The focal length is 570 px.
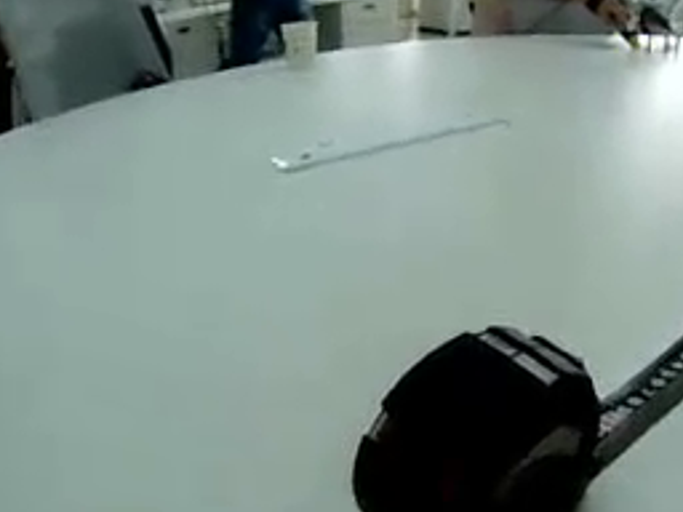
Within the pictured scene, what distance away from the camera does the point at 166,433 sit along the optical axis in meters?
0.262

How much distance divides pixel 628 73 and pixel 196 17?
2425 mm

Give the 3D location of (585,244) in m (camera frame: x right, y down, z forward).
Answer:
(0.180, -0.011, 0.392)

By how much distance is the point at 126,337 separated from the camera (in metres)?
0.336

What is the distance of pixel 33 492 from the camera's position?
23.0 cm

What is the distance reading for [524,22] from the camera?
4.583 ft

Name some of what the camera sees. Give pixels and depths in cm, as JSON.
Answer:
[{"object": "tape measure", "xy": [478, 462], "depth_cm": 14.2}]

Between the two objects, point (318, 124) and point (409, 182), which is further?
point (318, 124)

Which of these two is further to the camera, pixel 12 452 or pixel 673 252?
pixel 673 252

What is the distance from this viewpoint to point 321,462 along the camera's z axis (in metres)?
0.239

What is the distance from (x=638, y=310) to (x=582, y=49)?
1118 mm

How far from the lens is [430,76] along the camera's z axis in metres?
0.913

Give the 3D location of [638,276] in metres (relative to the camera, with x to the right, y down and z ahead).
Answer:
(0.203, 0.012, 0.349)

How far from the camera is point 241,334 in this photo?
0.328 metres

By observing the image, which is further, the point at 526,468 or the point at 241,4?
the point at 241,4

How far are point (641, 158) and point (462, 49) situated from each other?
2.339ft

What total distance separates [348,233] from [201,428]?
0.209 metres

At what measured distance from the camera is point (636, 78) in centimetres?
94.3
